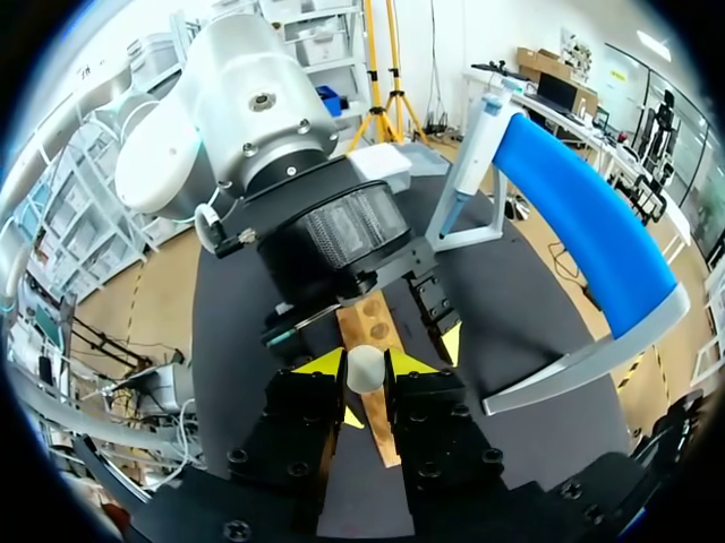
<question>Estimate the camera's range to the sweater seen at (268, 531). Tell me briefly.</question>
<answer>I'd need a view that shows the sweater, and this one doesn't.</answer>
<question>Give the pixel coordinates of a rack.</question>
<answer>(378, 327)</answer>
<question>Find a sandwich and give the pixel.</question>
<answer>I don't see the sandwich anywhere in the frame.</answer>
